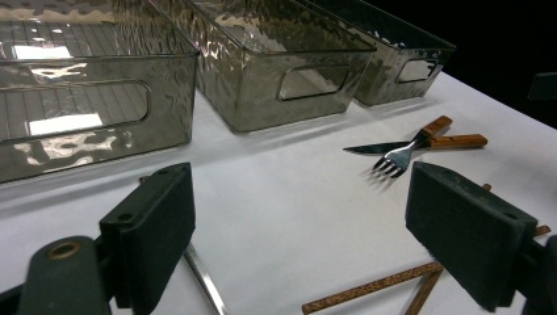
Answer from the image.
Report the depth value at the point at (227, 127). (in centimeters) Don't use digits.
Twenty-six centimetres
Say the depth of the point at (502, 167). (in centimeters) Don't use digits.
Thirty-three centimetres
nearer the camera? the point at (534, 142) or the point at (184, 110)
The point at (184, 110)
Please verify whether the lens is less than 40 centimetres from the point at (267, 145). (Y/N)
Y
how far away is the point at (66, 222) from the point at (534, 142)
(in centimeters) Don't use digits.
Fifty-five centimetres
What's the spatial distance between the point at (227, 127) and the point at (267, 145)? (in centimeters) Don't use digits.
Four centimetres
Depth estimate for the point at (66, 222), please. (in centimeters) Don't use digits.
Sixteen centimetres
